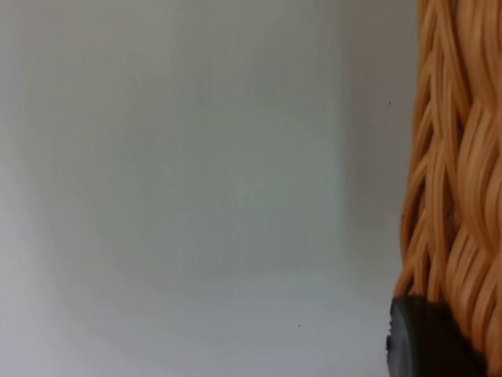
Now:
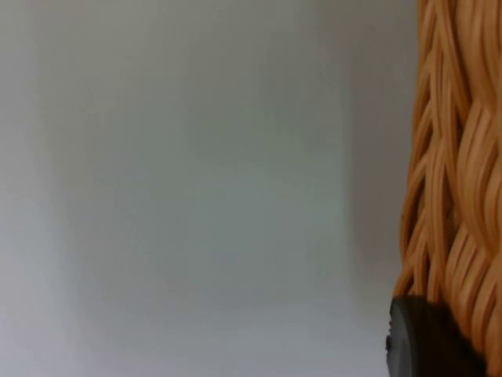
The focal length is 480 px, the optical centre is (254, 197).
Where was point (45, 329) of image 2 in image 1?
[39, 273]
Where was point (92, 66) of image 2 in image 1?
[70, 13]
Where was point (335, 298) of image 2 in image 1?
[320, 242]
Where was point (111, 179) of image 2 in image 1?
[95, 126]
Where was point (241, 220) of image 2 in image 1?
[224, 166]
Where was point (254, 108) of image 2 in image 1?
[233, 54]
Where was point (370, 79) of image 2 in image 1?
[348, 22]
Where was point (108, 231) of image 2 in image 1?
[95, 177]
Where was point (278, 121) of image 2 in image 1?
[257, 66]
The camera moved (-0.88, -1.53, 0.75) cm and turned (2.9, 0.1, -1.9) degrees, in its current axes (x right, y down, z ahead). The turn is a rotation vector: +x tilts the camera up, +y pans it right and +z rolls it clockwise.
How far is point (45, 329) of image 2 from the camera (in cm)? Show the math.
Match in image 1: (39, 273)
Lens distortion: small
Without the rotation = (39, 273) rotated by (-2.9, -0.1, 1.9) degrees = (33, 291)
Parallax in y = 291 − 329 = -38 px
Pixels from centre = 291 − 197 = 94 px
Depth = (focal length × move down − pixels from centre × move ahead) ÷ parallax = (480 × (-1.53) − 94 × 0.75) ÷ (-38) = (-734.4 − 70.5) ÷ (-38) = -804.9 ÷ (-38) = 21.2 cm
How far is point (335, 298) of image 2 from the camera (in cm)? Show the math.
Match in image 1: (320, 242)
Lens distortion: small
Without the rotation = (320, 242) rotated by (-2.9, -0.1, 1.9) degrees = (318, 269)
Parallax in y = 269 − 298 = -29 px
Pixels from centre = 269 − 197 = 72 px
Depth = (focal length × move down − pixels from centre × move ahead) ÷ parallax = (480 × (-1.53) − 72 × 0.75) ÷ (-29) = (-734.4 − 54) ÷ (-29) = -788.4 ÷ (-29) = 27.2 cm
